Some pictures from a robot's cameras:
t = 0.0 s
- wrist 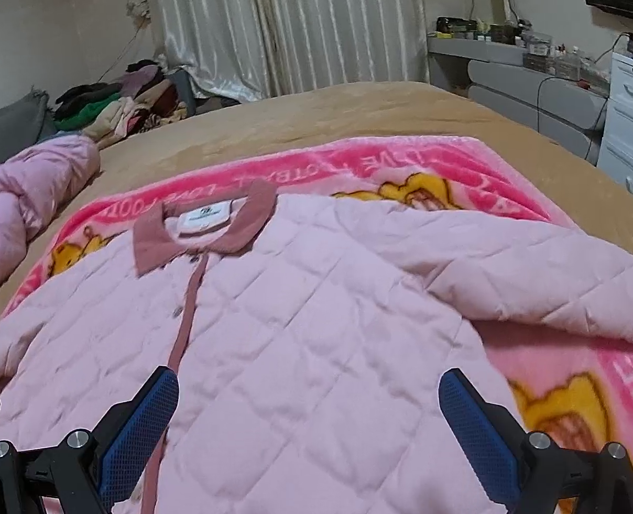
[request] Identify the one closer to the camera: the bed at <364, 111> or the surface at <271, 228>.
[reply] the surface at <271, 228>
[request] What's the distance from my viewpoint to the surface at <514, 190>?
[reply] 41.3cm
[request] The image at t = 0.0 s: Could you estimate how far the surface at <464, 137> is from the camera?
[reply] 63.3cm
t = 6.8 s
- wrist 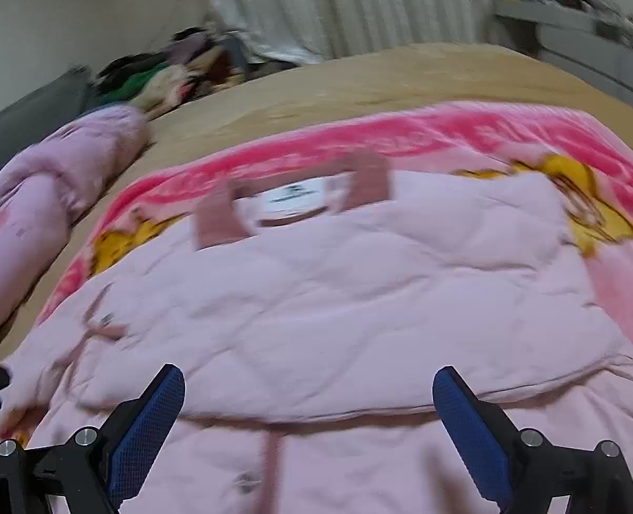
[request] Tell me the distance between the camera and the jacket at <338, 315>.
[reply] 20.6cm
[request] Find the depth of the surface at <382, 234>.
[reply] 24.7cm
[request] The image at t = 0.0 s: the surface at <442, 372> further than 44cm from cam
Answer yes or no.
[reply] no
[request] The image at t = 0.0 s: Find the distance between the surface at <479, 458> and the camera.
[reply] 7.0cm
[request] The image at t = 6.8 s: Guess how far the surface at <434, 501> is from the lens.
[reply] 12.3cm
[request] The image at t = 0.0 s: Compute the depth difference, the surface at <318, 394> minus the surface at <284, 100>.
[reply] -111.9cm
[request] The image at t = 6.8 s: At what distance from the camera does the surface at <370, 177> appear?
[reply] 33.6cm
